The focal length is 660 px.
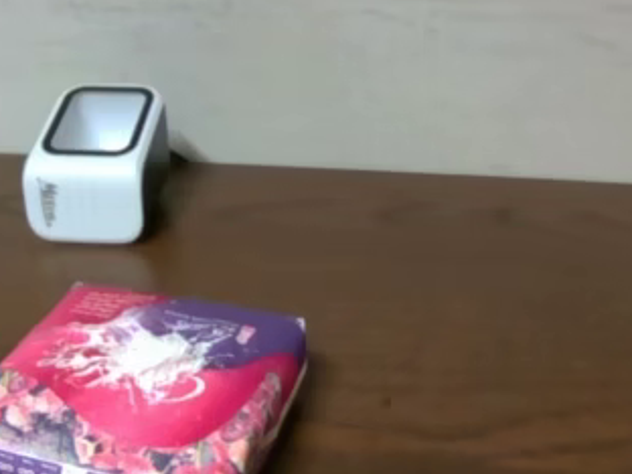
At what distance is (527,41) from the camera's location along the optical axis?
1.738ft

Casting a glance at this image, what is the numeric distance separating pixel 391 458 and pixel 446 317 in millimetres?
122

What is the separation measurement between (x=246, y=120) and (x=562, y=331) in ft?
1.087

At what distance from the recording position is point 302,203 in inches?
21.56

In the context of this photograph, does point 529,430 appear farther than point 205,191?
No

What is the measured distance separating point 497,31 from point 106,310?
0.382 metres

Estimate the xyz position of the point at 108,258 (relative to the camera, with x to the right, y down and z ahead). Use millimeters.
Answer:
(-150, 16, 475)

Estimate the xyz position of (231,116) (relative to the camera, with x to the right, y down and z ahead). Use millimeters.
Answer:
(-75, -107, 593)

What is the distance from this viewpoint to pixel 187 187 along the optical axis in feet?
1.894

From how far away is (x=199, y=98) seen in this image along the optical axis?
1.931 feet

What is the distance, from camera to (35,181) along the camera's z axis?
0.467m

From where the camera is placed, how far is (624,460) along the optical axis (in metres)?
0.306

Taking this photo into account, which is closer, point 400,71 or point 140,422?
point 140,422

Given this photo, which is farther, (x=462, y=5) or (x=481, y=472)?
(x=462, y=5)

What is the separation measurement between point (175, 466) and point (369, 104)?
0.398 meters

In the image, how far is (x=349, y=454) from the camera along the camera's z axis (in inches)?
12.31

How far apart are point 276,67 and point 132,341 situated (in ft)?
1.106

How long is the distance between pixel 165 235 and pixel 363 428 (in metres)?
0.245

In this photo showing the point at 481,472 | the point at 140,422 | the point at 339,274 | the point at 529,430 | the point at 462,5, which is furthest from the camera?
the point at 462,5

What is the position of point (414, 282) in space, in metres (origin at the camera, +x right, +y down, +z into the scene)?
(0.067, 0.031, 0.444)

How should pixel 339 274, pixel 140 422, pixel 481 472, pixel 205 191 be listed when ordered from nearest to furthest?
pixel 140 422 → pixel 481 472 → pixel 339 274 → pixel 205 191

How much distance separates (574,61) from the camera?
53.3 cm

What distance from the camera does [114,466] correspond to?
24.1 centimetres
